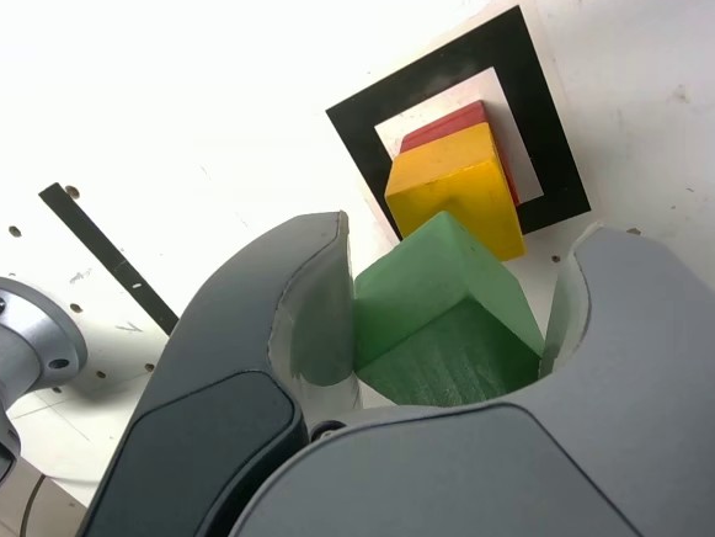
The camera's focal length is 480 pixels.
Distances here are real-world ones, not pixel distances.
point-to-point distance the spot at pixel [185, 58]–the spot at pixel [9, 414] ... 40 centimeters
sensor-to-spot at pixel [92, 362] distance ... 38 centimeters
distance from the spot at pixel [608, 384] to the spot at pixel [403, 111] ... 19 centimeters
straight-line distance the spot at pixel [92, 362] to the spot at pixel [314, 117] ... 28 centimeters
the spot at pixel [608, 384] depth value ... 6 centimeters
